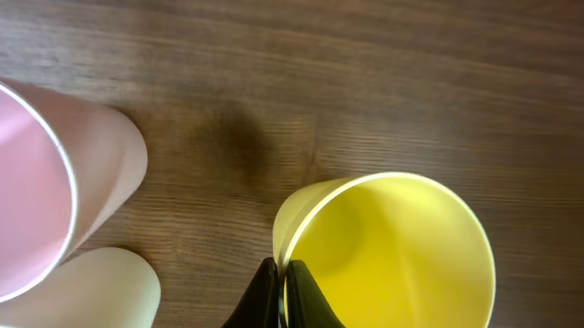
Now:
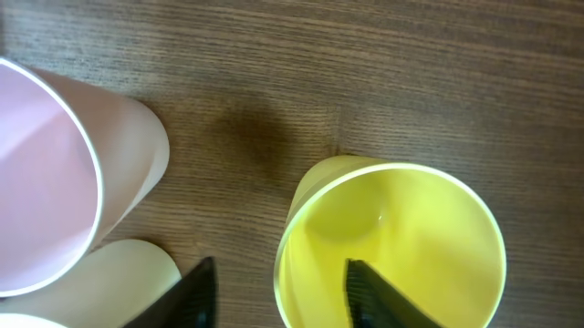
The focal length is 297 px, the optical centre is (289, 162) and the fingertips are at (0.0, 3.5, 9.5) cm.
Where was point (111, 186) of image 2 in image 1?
[87, 194]
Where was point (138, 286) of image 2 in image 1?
[115, 294]
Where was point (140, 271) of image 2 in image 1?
[118, 279]
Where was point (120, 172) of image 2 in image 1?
[96, 181]
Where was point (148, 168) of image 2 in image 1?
[125, 176]
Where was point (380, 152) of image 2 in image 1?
[353, 158]
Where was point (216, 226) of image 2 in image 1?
[194, 232]
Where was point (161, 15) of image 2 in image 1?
[138, 25]
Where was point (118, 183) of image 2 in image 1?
[93, 192]
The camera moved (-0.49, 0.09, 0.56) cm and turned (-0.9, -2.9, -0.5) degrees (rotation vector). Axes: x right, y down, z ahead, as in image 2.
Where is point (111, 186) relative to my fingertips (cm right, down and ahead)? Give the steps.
Same point in image 1: (87, 194)
Lens distortion: small
Corrected for the turn = (87, 194) rotated by (0.9, 2.9, 0.5) degrees = (108, 187)
Disparity in x = 108 − 111 = -3 px, too small to triangulate
Depth ≈ 9.2 cm
Right of the camera = (x − centre x) × depth / focal length = (111 − 289) × 9.2 / 297 = -5.5 cm
Down from the camera = (y − centre y) × depth / focal length = (186 − 162) × 9.2 / 297 = 0.7 cm
From the fingertips = (right, down, depth) − fingertips = (-5.5, 0.7, 9.2) − (0.0, 3.5, 9.5) = (-5.5, -2.8, -0.3) cm
Between the fingers? no
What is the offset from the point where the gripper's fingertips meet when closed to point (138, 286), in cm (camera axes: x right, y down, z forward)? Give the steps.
Same point in image 1: (115, 294)
Lens distortion: small
Corrected for the turn = (115, 294) rotated by (0.9, 2.9, 0.5) degrees = (135, 284)
Disparity in x = 135 − 138 = -3 px, too small to triangulate
Depth ≈ 14.2 cm
Right of the camera = (x − centre x) × depth / focal length = (138 − 289) × 14.2 / 297 = -7.2 cm
Down from the camera = (y − centre y) × depth / focal length = (286 − 162) × 14.2 / 297 = 5.9 cm
From the fingertips = (right, down, depth) − fingertips = (-7.2, 5.9, 14.2) − (0.0, 3.5, 9.5) = (-7.2, 2.4, 4.7) cm
Between the fingers? no
